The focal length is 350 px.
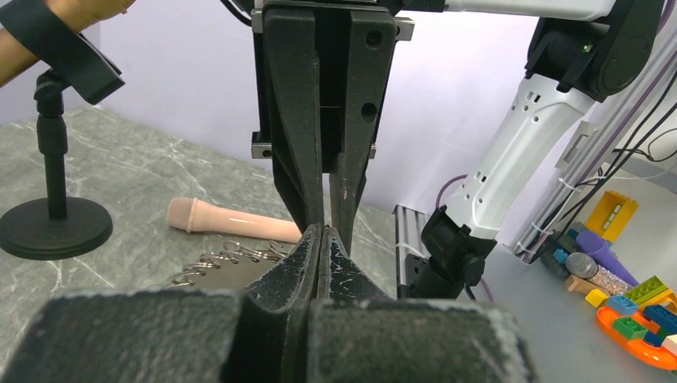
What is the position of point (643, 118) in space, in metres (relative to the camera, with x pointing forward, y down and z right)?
(0.612, -0.135, 0.549)

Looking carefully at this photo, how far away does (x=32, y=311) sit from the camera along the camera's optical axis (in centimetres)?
32.7

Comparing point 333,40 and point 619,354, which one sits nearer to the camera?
point 333,40

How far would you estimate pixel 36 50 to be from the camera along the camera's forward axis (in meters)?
0.305

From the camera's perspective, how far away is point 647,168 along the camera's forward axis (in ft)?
2.157

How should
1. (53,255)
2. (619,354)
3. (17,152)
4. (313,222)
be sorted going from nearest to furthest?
(313,222)
(53,255)
(17,152)
(619,354)

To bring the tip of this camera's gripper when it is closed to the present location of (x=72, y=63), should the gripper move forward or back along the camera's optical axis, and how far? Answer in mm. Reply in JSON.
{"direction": "forward", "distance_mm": 177}

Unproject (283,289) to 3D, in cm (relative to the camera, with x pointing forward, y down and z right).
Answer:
(8.0, 2.2, -1.3)

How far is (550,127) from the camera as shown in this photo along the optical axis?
0.372m

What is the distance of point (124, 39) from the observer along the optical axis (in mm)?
700

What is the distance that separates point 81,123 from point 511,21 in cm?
82.0

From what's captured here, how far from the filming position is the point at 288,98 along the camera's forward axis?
15.8 centimetres

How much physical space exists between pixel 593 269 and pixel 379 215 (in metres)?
0.443

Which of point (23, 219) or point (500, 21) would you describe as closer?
point (23, 219)

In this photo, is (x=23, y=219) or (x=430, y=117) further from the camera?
(x=430, y=117)

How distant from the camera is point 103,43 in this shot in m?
0.709

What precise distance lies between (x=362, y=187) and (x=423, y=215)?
637 millimetres

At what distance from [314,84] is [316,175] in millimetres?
42

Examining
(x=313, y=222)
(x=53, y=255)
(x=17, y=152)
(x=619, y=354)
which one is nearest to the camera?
(x=313, y=222)

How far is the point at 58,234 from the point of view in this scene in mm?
395

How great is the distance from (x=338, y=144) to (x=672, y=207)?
2.995ft

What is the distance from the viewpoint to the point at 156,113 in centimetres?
76.2

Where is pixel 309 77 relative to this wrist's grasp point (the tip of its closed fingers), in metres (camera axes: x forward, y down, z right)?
(0.008, -0.070, -0.007)

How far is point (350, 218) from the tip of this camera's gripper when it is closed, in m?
0.022

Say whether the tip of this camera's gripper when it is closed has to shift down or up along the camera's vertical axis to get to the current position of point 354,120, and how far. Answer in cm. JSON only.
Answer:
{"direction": "up", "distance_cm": 5.2}

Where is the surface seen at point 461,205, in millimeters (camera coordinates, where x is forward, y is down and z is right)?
(437, 15, 158)

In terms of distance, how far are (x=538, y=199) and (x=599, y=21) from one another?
48.7 cm
